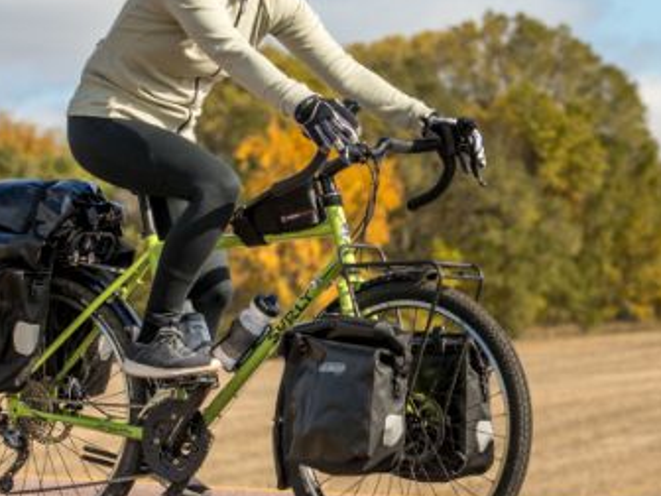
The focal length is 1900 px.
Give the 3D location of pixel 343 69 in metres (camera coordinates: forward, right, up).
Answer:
(6.79, 0.05, 0.64)

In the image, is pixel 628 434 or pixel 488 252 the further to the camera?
pixel 488 252

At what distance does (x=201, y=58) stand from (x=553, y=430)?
98.9 ft

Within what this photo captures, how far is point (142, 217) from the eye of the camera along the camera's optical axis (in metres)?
6.90

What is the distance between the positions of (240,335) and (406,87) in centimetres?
5525

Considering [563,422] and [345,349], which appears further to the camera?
[563,422]

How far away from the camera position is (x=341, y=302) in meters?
6.33

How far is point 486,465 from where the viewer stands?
6.00 m

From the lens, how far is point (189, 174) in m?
6.45

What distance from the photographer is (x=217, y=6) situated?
635cm

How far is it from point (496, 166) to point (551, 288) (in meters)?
4.40

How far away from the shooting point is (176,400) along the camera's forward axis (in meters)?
6.49

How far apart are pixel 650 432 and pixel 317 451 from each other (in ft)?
98.0

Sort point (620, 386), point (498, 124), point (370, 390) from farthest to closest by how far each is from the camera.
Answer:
point (498, 124) > point (620, 386) > point (370, 390)

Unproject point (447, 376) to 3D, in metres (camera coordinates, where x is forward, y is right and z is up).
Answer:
(6.08, 0.38, -0.41)

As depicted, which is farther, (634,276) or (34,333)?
(634,276)

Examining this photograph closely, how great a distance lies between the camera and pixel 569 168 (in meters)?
66.1

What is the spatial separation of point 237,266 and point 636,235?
2024 cm

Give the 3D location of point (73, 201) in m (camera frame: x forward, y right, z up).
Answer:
(7.00, -0.94, 0.17)

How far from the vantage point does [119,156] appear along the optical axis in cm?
657

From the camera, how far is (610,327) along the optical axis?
65108 millimetres

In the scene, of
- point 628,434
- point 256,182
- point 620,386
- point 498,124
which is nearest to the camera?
point 628,434

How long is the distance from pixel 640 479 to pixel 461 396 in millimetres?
23371
